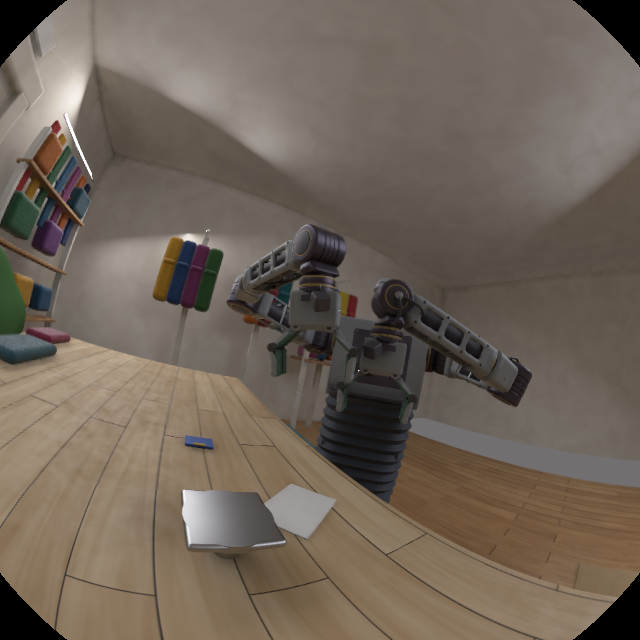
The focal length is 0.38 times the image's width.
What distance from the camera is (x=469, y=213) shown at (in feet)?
8.520

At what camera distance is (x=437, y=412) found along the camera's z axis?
484.8cm

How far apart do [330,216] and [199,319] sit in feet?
7.986

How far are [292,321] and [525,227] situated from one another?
3.681 meters

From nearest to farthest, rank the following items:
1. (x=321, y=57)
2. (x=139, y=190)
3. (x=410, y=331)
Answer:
(x=410, y=331) < (x=321, y=57) < (x=139, y=190)

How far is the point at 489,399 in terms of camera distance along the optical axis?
3877 mm

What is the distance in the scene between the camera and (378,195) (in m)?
2.817

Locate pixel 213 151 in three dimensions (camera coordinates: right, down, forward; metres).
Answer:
(-1.305, -2.065, 2.324)

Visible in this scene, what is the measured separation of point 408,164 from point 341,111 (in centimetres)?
92.3

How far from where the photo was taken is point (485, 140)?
1.456 meters

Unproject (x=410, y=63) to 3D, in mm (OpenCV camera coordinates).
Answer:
(660, -1872, 996)

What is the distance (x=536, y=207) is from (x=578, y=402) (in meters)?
3.230

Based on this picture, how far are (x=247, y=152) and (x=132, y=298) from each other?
226.6cm

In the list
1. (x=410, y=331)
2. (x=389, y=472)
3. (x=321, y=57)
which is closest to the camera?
(x=410, y=331)

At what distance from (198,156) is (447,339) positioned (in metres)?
3.428

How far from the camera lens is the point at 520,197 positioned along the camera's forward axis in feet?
6.309

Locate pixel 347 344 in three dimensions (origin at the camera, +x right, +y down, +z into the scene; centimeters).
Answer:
(4.4, 3.9, 39.0)

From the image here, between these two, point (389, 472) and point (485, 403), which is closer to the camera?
point (389, 472)

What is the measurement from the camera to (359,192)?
2.845 m

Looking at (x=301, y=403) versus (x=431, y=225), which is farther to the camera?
(x=301, y=403)

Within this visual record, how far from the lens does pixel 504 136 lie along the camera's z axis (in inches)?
51.44

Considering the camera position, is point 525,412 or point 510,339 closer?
point 525,412

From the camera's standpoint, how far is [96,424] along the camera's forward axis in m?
0.358
